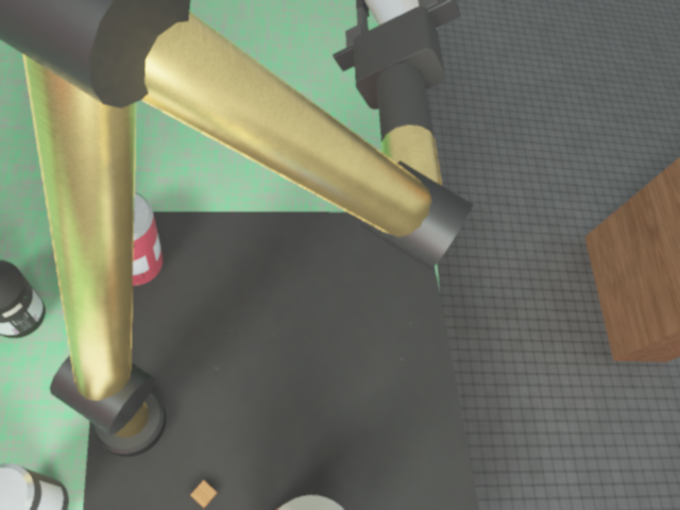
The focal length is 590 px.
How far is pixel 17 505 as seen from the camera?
18.92 inches

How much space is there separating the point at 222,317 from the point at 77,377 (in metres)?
0.278

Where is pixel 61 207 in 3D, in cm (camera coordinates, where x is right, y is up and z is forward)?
(-13.5, 2.3, 28.5)

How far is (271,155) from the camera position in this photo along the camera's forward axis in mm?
293

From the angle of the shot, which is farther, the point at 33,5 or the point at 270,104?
the point at 270,104

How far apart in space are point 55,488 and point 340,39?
744 millimetres

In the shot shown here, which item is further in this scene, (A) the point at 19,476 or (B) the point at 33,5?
(A) the point at 19,476

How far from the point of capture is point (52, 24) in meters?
0.197

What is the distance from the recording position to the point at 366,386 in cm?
71.1

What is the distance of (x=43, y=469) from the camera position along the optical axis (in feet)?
2.013

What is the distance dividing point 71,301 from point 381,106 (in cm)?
27.5

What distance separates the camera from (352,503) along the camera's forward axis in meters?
0.651

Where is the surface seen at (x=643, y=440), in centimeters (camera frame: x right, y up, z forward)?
(86.8, -53.1, 168.3)

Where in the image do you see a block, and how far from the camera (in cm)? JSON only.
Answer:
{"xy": [204, 494], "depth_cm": 61.2}

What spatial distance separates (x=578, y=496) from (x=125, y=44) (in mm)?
1709

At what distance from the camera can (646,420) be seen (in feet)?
5.617

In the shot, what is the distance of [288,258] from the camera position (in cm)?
76.6

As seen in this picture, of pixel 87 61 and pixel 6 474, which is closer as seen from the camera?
pixel 87 61
